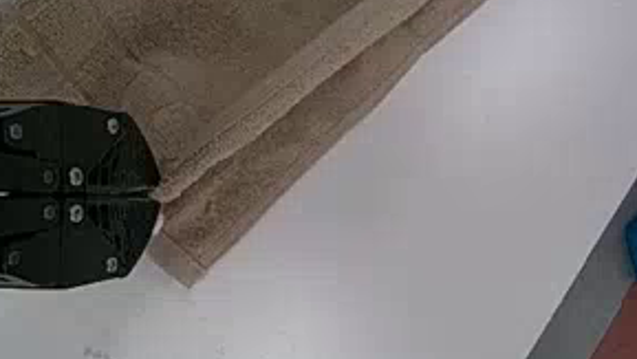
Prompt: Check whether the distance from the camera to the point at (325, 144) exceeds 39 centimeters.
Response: no

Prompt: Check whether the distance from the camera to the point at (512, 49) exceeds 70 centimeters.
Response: no

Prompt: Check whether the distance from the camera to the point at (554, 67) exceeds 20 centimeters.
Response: yes

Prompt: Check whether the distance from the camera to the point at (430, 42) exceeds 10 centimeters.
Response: yes

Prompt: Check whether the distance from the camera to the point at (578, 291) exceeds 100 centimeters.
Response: yes

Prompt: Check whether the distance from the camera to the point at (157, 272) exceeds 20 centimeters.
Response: yes

